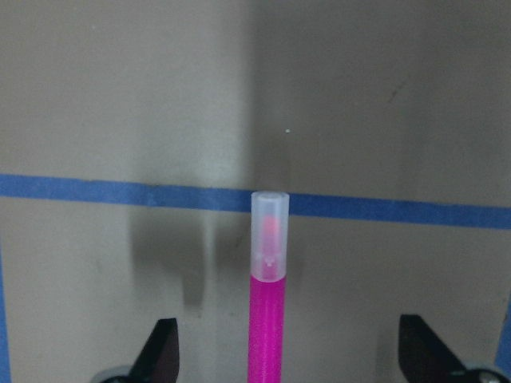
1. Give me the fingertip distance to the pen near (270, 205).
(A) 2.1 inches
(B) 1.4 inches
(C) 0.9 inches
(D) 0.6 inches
(A) 2.1 inches
